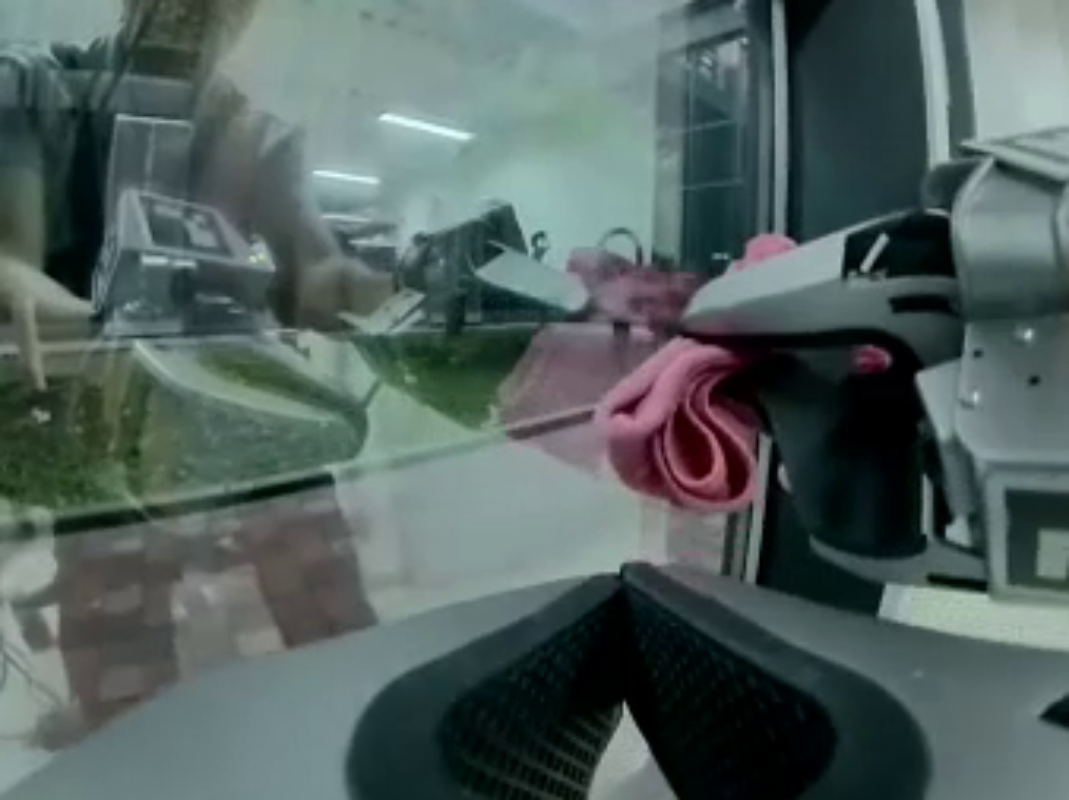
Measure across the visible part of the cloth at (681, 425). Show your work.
Real size ≈ 6.1 cm
Endpoints: (596, 425), (757, 425)
Apparent size = 757 - 596 = 161 px
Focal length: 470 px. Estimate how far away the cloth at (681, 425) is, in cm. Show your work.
Depth = focal length * real size / apparent size = 470 * 6.1 / 161 = 17.8 cm
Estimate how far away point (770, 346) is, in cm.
16.8
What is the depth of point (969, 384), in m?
0.090
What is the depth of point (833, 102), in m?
0.278
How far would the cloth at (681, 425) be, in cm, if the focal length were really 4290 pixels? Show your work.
Depth = focal length * real size / apparent size = 4290 * 6.1 / 161 = 162.5 cm
